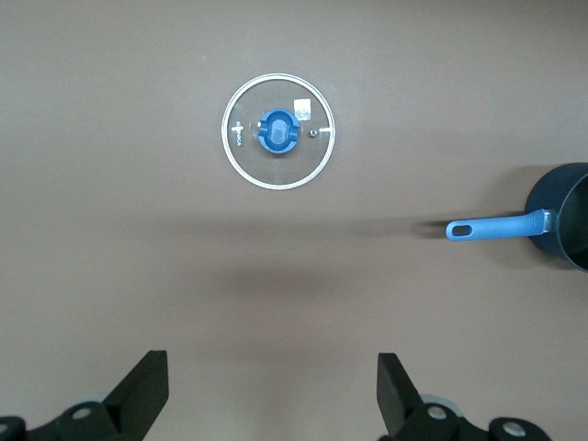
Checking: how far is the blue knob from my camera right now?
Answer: 49.9 centimetres
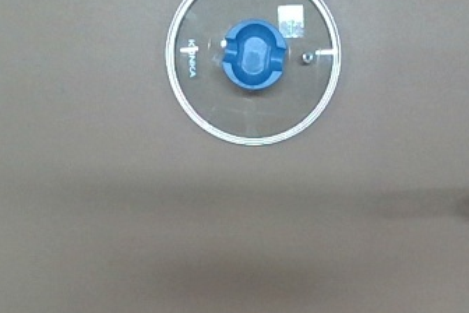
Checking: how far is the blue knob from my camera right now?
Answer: 48.6 centimetres
